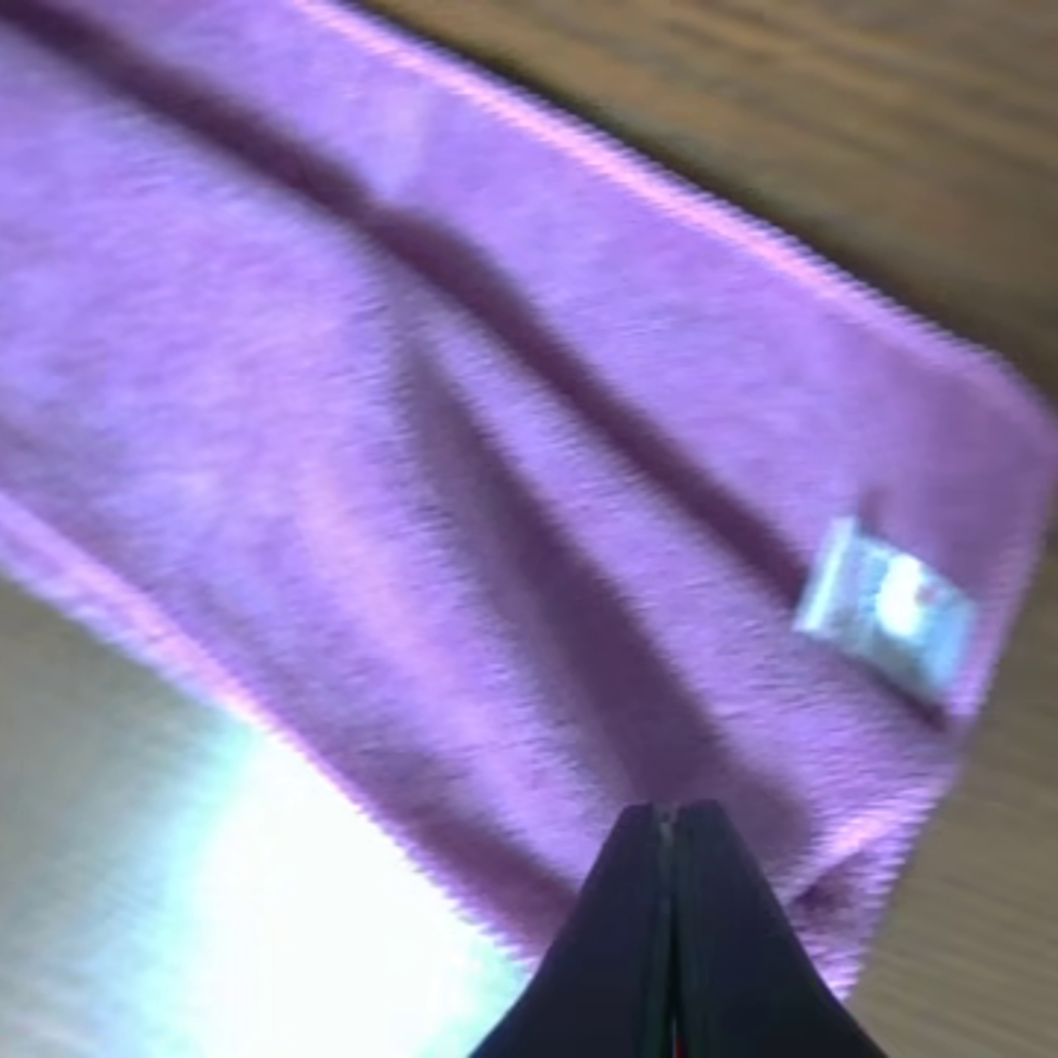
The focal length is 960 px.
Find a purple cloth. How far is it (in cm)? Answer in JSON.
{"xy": [386, 401], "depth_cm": 17.6}
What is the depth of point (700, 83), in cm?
17.3
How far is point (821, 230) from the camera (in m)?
0.172
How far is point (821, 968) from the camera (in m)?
0.177
